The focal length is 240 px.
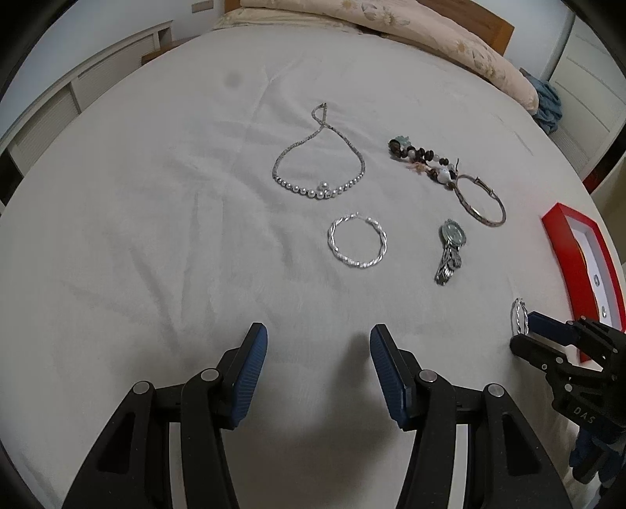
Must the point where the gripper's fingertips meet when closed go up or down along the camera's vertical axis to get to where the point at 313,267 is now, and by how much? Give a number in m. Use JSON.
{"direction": "up", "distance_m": 0.033}

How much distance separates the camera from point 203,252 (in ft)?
0.466

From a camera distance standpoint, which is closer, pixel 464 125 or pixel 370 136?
pixel 370 136

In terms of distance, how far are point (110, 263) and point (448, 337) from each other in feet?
0.798

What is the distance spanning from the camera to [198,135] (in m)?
0.199

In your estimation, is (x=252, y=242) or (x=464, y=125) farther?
(x=464, y=125)

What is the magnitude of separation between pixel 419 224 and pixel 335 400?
0.138 metres

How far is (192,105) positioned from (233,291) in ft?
0.892

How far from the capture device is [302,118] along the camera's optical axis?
22.5 cm

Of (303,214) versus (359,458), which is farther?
(303,214)

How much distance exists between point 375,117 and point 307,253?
8.29 inches

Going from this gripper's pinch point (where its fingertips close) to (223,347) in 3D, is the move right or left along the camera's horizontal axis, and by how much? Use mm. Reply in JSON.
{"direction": "left", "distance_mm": 52}

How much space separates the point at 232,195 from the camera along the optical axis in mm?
165

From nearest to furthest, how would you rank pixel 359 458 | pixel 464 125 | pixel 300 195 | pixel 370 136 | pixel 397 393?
pixel 397 393 → pixel 359 458 → pixel 300 195 → pixel 370 136 → pixel 464 125

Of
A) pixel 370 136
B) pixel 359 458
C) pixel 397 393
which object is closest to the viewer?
pixel 397 393

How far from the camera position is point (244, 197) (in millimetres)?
166

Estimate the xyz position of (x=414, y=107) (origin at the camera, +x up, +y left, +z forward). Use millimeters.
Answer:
(237, -145, 286)

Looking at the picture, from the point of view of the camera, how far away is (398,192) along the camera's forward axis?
18.8 centimetres

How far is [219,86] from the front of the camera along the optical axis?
0.864 ft

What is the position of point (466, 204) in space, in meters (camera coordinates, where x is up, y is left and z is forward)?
(0.058, -0.143, 0.195)

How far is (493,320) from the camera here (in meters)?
0.144

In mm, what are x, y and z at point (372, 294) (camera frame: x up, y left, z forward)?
(-18, -33, 143)

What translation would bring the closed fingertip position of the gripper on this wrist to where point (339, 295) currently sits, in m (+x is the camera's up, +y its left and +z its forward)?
(0.017, -0.012, 0.010)

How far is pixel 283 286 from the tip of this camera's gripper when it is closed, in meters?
0.031

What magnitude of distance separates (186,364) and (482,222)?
26.1cm

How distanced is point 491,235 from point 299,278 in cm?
18.2

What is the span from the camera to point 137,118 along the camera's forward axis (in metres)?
0.221
